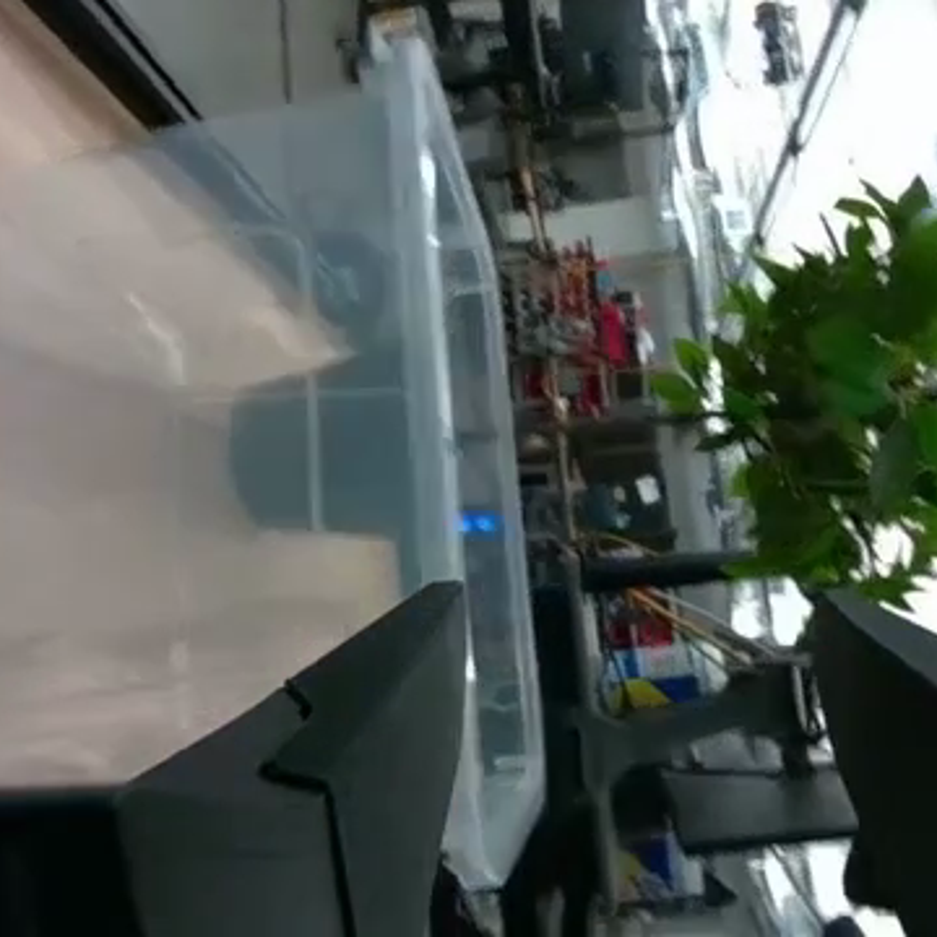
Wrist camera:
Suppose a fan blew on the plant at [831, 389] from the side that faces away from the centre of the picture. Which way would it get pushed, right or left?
left

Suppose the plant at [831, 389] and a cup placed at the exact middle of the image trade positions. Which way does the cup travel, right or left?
right

